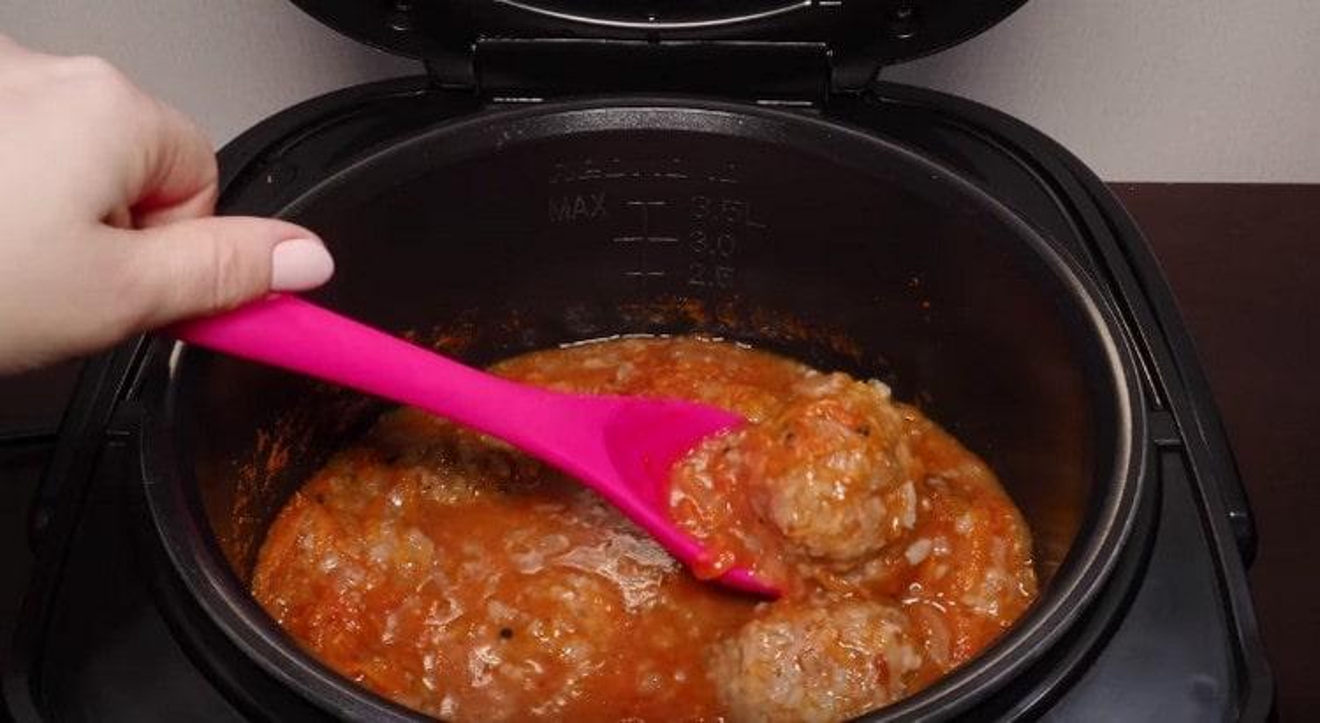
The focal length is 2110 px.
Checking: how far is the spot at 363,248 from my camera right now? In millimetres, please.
559 mm
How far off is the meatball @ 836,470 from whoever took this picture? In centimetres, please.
51 cm
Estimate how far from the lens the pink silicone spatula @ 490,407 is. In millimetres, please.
518 mm
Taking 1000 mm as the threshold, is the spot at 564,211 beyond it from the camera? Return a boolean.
false
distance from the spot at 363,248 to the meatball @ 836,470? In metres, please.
0.14 m
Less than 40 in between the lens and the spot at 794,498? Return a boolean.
true
